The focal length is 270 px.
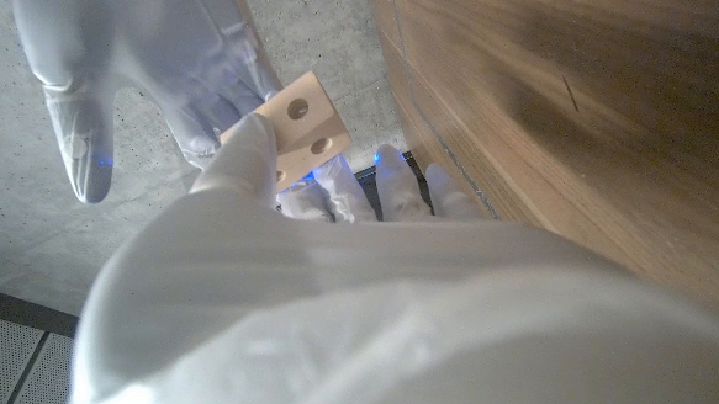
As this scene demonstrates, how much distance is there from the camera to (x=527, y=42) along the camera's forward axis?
0.601 ft

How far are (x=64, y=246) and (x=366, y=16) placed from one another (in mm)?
1129

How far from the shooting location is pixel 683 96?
0.358ft

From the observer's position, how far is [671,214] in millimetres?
130

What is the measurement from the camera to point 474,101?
0.294m

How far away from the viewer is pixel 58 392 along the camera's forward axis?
3.354 feet

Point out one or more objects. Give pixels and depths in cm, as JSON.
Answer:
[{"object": "block", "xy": [299, 131], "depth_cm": 13.7}]

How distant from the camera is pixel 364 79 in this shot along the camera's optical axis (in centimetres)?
73.7

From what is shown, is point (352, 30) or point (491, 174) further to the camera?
point (352, 30)

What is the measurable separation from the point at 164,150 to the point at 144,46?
0.687 metres

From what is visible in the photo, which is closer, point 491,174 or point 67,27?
point 67,27

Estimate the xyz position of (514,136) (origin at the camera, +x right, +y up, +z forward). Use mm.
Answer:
(135, 53, 240)

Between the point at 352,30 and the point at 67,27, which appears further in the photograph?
the point at 352,30

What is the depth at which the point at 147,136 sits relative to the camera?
2.348ft

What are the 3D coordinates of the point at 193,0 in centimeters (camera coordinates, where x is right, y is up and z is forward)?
(-11.3, 12.6, 18.7)

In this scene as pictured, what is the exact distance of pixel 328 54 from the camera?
26.91 inches

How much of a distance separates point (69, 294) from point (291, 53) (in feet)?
3.877

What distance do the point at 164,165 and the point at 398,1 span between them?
0.737 m
